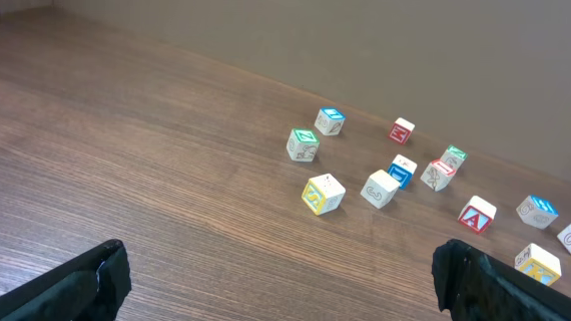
Would the gripper have to move left or right to meet the small wooden cube at (538, 265)?
=> right
I need the approach-axis distance from the fingertips to the small wooden cube at (538, 265). In cm, please. Just the number.
=> 17.8
Is the green-faced cube at (304, 140) on the left or right of the gripper as seen in the photo?
=> right
